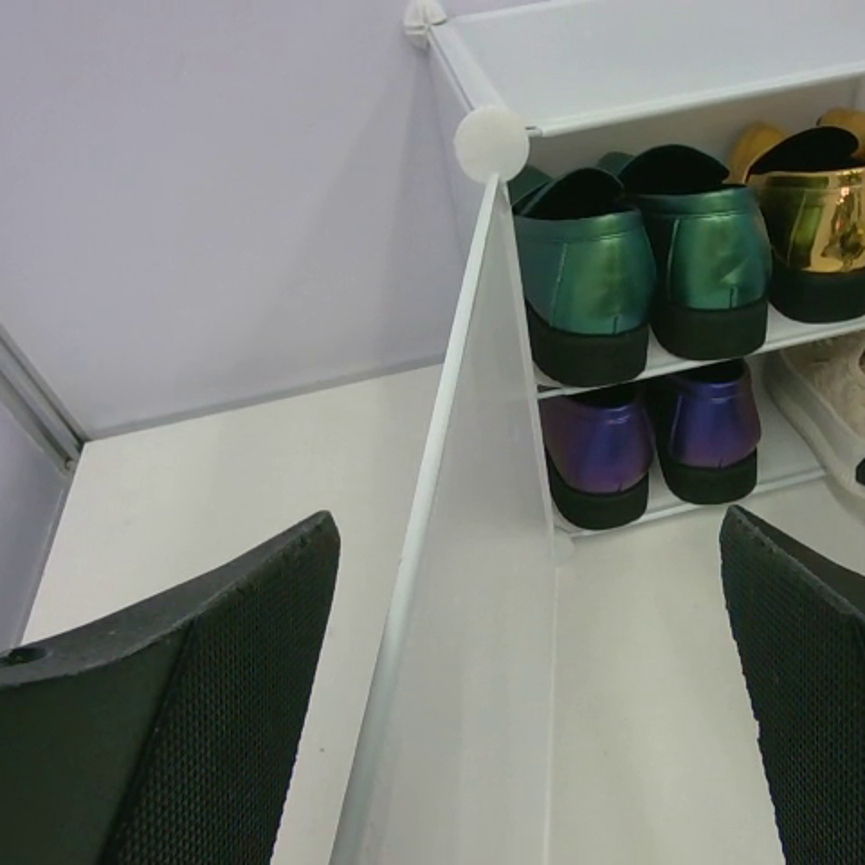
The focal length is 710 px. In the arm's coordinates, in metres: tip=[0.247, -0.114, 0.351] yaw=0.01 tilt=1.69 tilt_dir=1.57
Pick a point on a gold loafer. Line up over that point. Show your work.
Gold loafer: pixel (819, 193)
Where the gripper would land: below the picture
Error right in the picture ~ 0.179 m
Error up in the picture ~ 0.338 m
Picture right, in the arm's axes = (cos(yaw), sin(yaw)) = (cos(0.01), sin(0.01)) = (1.000, 0.010)
Picture up, in the arm's axes = (-sin(yaw), cos(yaw)) = (-0.010, 1.000)
Move = error right * picture right + error up * picture up = 0.179 * (1.000, 0.010) + 0.338 * (-0.010, 1.000) = (0.176, 0.340) m
Target = tip + move = (0.247, -0.114) + (0.176, 0.340) = (0.423, 0.226) m
Length of the move = sqrt(0.176**2 + 0.340**2) = 0.383 m
Lined up to begin with (within 0.02 m)? 0.383 >= 0.02, so no
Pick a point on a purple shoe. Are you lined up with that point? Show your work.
Purple shoe: pixel (707, 424)
Where the gripper would land: below the picture
Error right in the picture ~ 0.110 m
Error up in the picture ~ 0.285 m
Picture right, in the arm's axes = (cos(yaw), sin(yaw)) = (cos(0.01), sin(0.01)) = (1.000, 0.010)
Picture up, in the arm's axes = (-sin(yaw), cos(yaw)) = (-0.010, 1.000)
Move = error right * picture right + error up * picture up = 0.110 * (1.000, 0.010) + 0.285 * (-0.010, 1.000) = (0.107, 0.286) m
Target = tip + move = (0.247, -0.114) + (0.107, 0.286) = (0.354, 0.172) m
Length of the move = sqrt(0.107**2 + 0.286**2) = 0.305 m
Lined up (within 0.02 m)? 0.305 >= 0.02, so no
